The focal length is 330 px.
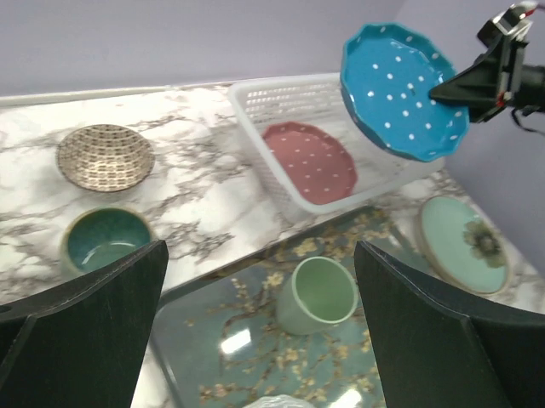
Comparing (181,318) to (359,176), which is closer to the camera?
(181,318)

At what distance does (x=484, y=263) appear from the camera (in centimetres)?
62.5

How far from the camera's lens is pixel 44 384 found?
73mm

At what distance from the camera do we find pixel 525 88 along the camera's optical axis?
0.430 meters

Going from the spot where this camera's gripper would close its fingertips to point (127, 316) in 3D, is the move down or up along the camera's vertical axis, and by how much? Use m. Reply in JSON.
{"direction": "down", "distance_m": 0.018}

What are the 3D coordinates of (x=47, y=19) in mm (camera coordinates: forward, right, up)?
(459, -316, 262)

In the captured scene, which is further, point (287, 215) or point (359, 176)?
point (359, 176)

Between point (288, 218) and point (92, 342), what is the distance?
447 millimetres

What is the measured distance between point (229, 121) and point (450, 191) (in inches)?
19.81

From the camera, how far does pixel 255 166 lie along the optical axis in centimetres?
57.3

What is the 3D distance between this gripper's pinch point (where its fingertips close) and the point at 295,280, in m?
0.266

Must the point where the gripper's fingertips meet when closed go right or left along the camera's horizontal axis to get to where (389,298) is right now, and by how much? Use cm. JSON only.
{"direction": "right", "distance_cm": 4.3}

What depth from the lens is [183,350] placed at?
39.1cm

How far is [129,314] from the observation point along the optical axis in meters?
0.113

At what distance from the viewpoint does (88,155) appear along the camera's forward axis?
0.467 metres

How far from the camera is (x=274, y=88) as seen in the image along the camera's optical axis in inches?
22.88

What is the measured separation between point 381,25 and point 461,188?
18.77 inches

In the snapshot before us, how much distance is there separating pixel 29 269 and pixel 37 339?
0.403 metres

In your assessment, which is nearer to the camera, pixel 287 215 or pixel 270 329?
pixel 270 329

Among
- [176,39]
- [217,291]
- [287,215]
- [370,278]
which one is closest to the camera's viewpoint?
[370,278]

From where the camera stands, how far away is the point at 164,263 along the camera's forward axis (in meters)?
0.150

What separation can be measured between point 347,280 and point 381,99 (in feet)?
0.772

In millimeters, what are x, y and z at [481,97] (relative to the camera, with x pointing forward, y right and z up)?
(429, 269, 145)

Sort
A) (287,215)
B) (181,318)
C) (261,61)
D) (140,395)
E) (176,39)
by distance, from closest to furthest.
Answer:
1. (140,395)
2. (181,318)
3. (287,215)
4. (176,39)
5. (261,61)

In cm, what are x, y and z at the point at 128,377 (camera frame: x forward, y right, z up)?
(11.2, -5.0, -5.8)

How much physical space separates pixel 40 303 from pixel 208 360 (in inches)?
13.75

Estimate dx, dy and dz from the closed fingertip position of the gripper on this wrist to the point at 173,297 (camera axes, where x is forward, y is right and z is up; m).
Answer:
(0.270, -0.122, -0.095)
